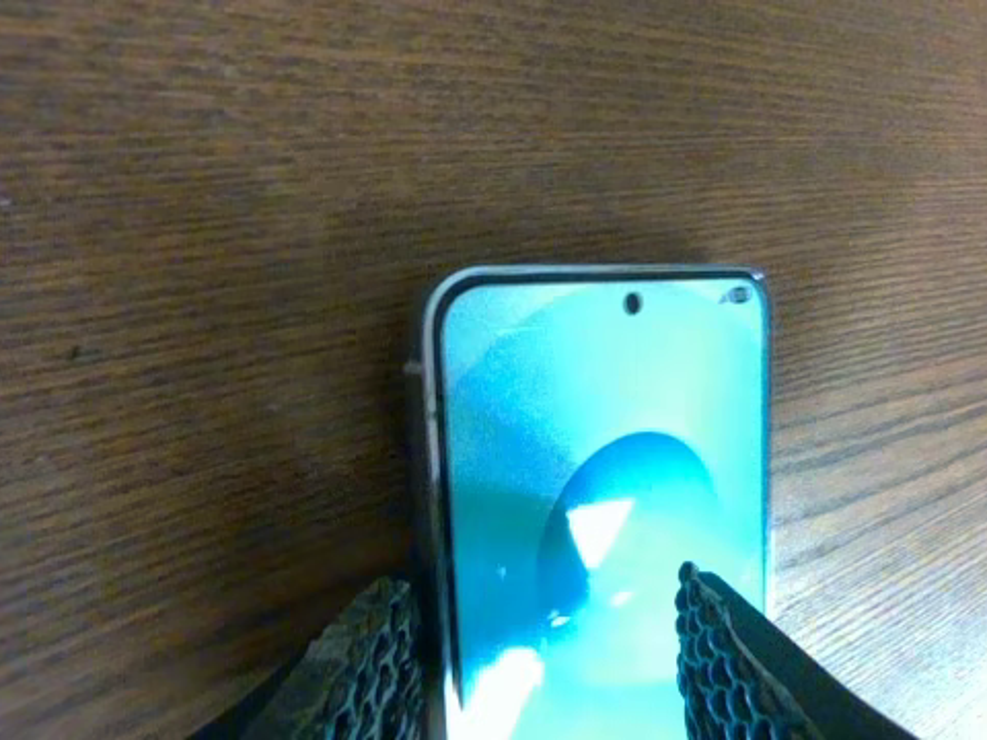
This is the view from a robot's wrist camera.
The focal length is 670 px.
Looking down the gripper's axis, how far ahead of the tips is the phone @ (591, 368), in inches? 0.8 inches
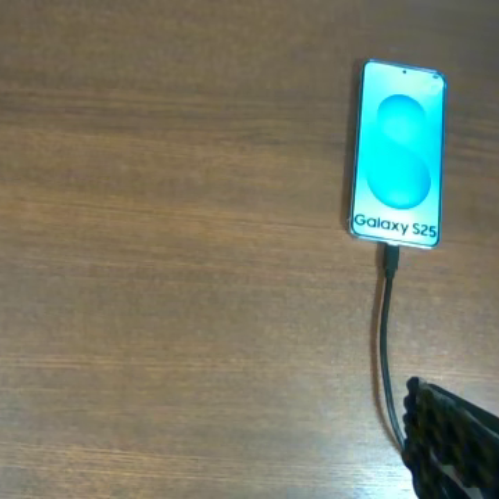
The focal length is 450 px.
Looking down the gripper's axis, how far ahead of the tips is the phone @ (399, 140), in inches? 10.9 inches
